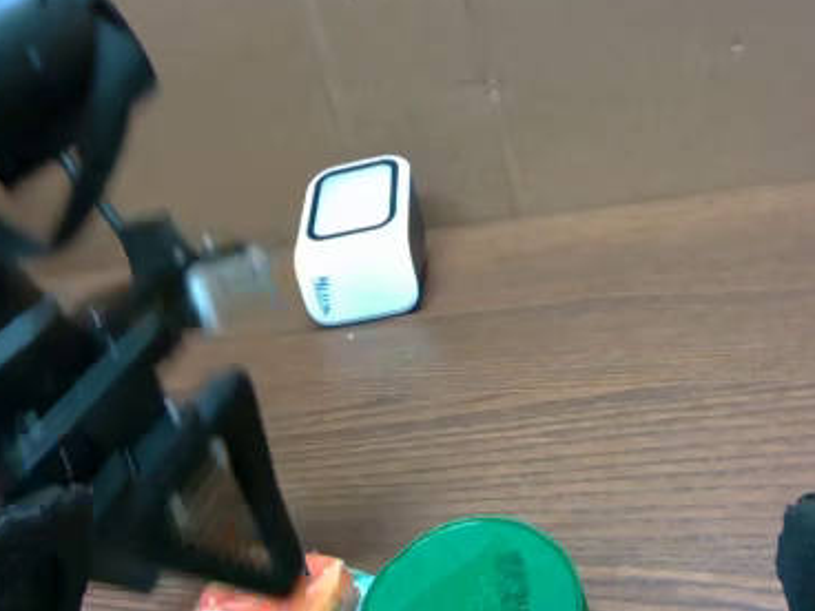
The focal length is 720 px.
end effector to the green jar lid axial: 7.3cm
